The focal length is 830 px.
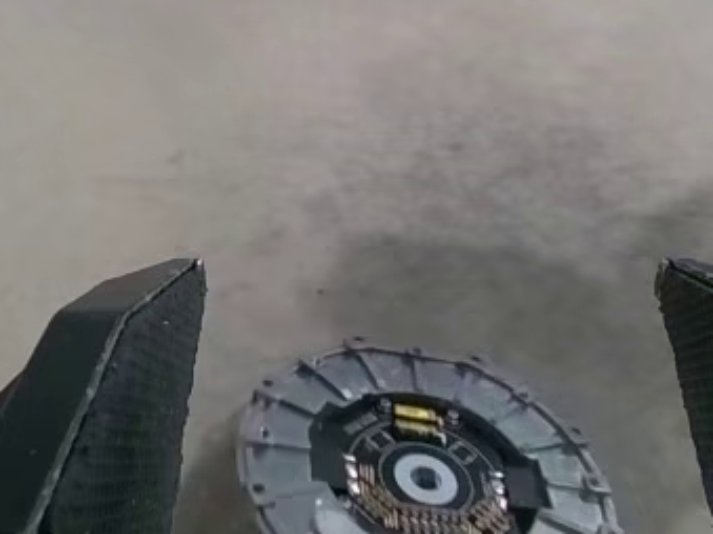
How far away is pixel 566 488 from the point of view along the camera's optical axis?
189 millimetres

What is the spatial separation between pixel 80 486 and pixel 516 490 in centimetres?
13.7

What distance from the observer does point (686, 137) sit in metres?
0.332

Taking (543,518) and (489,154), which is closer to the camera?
(543,518)

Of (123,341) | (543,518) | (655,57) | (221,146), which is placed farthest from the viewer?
(655,57)

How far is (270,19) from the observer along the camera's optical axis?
356 mm

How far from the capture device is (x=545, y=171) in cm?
30.4

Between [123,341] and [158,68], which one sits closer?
[123,341]

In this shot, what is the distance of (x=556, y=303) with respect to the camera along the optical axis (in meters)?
0.256

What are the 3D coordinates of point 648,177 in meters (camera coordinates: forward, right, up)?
(0.309, 0.109, 0.033)

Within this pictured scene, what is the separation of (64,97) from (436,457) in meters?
0.195

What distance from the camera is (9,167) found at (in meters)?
0.269

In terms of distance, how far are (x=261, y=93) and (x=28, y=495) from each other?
26.8cm

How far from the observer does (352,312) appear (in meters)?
0.243

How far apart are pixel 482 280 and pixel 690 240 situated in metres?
0.082

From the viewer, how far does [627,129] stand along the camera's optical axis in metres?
0.331

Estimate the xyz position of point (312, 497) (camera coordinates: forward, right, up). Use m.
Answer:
(0.175, -0.009, -0.048)

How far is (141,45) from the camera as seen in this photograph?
1.081 feet

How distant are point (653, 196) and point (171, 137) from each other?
17.4 centimetres

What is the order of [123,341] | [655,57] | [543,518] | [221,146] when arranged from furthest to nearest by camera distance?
[655,57], [221,146], [543,518], [123,341]

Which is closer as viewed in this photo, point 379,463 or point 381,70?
point 379,463

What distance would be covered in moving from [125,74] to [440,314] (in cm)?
15.8

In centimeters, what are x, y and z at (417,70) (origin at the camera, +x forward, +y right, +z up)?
(34.1, 2.5, 8.2)
